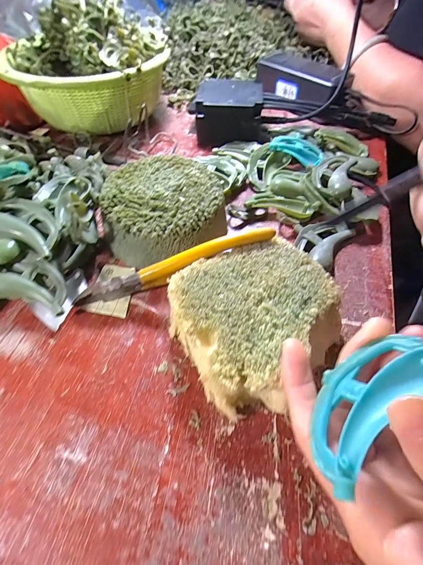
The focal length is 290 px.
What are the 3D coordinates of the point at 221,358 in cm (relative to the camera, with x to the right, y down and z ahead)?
(0.6, 4.2, 16.2)

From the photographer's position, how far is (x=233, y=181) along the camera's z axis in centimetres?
30.4

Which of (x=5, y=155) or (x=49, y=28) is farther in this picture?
(x=49, y=28)

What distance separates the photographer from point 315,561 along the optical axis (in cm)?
14.1

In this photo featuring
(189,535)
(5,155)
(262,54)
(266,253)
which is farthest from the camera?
(262,54)

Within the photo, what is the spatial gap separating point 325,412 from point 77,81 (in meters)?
0.372

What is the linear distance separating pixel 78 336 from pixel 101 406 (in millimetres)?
56

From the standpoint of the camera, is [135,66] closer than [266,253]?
No

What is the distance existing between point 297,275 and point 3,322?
220 millimetres

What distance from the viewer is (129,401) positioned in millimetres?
187

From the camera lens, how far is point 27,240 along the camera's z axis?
22.2cm

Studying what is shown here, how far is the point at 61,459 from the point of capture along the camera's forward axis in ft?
0.553

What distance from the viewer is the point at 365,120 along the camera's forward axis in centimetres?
36.9

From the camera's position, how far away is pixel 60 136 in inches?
15.19

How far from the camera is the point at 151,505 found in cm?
15.5

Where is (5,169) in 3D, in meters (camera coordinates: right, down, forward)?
(-0.170, -0.093, 0.243)

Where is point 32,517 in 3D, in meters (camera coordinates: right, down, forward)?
(-0.093, 0.122, 0.153)

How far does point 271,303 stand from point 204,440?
0.296 feet

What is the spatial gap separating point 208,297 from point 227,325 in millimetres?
23

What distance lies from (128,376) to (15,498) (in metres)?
0.083

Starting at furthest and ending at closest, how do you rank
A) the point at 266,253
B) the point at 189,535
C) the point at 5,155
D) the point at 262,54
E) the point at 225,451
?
the point at 262,54
the point at 5,155
the point at 266,253
the point at 225,451
the point at 189,535

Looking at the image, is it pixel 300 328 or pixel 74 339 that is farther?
pixel 74 339

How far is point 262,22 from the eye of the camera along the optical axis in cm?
47.6
